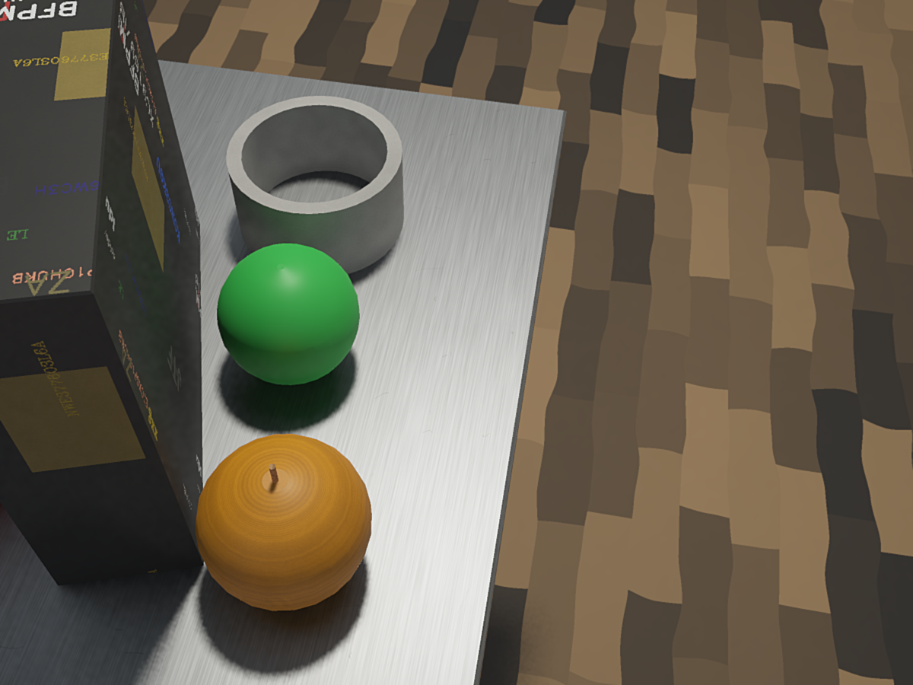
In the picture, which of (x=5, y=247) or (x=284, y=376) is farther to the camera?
(x=284, y=376)

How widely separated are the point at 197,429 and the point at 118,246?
0.145 meters

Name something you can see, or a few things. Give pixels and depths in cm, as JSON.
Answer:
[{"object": "ball", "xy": [287, 313], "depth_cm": 44.1}]

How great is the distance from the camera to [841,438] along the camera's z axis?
1.205 metres

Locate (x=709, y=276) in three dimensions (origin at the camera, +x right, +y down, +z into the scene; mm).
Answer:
(344, -90, 1361)

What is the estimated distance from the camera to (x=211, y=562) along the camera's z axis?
386 millimetres

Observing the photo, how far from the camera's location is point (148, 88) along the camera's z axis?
43.1cm

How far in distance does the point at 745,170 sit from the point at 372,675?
1.247 metres

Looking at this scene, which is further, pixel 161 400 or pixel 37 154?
pixel 161 400

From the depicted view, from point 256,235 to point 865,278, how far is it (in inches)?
42.17

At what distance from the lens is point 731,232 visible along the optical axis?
1413mm

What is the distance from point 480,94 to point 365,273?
1.115 m

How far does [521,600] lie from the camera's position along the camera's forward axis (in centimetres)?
106.9

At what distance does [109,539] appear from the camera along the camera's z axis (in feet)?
1.309

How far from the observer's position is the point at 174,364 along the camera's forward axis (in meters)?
0.415

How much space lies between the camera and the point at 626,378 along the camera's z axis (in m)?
1.252

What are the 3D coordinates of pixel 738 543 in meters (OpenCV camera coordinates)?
(0.315, 0.224, 1.116)

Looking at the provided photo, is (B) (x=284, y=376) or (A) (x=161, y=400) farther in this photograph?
(B) (x=284, y=376)
